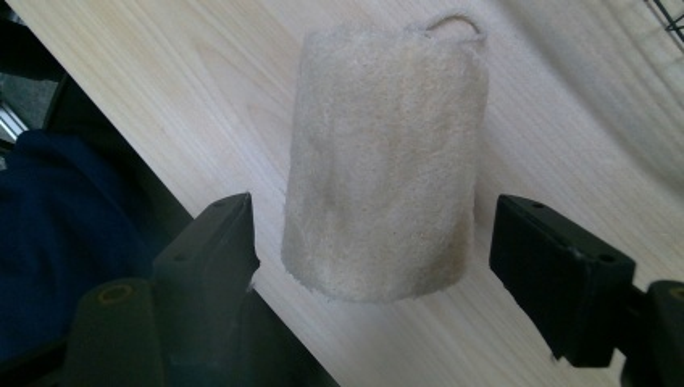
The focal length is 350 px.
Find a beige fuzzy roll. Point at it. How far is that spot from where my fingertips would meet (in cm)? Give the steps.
Where the fingertips would meet: at (368, 220), depth ≈ 11.2 cm
Beige fuzzy roll: at (392, 84), depth ≈ 9.2 cm
Forward = object depth − fingertip depth = 9.2 − 11.2 = -2.0 cm
Right of the fingertips ≈ 0.5 cm
Down from the fingertips ≈ -3.7 cm
Straight-line distance = √(forward² + right² + down²) = √((-2.0)² + 0.5² + (-3.7)²) = 4.2 cm
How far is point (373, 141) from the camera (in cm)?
9.6
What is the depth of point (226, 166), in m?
0.18
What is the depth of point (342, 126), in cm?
9.8
